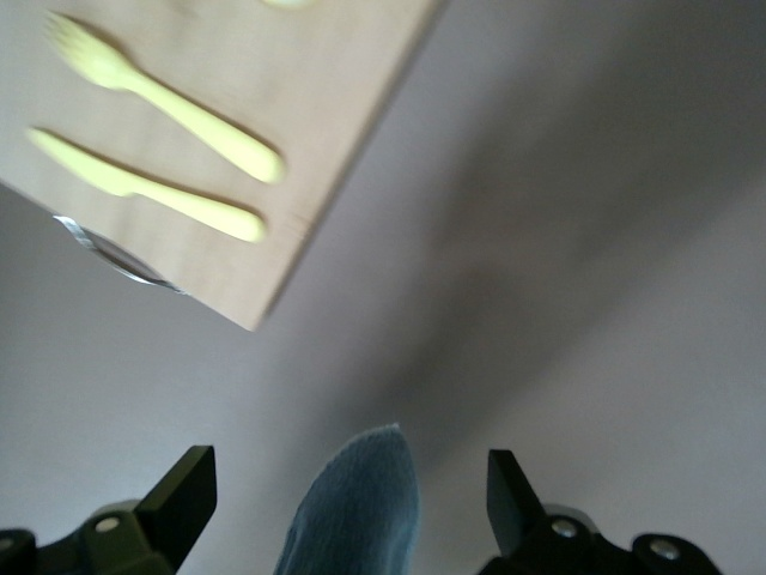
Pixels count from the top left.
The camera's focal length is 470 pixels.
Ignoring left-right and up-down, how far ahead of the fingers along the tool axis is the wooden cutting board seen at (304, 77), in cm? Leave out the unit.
12.1
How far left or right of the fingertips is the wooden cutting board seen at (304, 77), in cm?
left by 3.5
